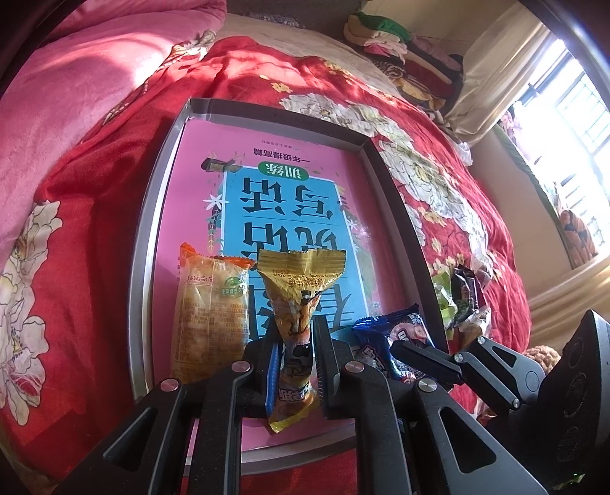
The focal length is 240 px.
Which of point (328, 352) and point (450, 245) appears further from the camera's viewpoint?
point (450, 245)

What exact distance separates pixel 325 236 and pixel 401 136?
34.8 centimetres

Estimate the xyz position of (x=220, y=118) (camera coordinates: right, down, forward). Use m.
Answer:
(-0.085, -0.151, 0.207)

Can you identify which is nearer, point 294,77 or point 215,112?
point 215,112

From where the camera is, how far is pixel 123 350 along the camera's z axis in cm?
10.9

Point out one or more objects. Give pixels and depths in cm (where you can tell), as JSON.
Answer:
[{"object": "yellow snack packet", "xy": [295, 324], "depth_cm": 9.2}, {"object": "red floral quilt", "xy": [95, 213]}, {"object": "shallow grey cardboard tray", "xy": [152, 213], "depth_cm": 13.4}, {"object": "orange-sealed pastry packet", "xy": [209, 316], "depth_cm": 11.8}, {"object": "dark blue strawberry-print packet", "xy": [396, 335]}]

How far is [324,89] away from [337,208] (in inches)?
13.01

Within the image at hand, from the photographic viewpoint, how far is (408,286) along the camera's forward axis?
21.0 cm

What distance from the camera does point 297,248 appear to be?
18.5 centimetres

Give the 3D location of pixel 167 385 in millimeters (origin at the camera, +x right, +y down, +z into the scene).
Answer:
(-46, 43, 63)

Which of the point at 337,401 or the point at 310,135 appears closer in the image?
the point at 337,401

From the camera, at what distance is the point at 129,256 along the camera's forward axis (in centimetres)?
13.6

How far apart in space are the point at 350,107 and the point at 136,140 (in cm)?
36.6

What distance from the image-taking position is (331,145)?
26.2 cm

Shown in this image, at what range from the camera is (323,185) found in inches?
9.06

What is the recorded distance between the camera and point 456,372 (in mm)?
113

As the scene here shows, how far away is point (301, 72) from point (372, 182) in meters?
0.377

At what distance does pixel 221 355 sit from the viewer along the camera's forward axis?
0.367ft
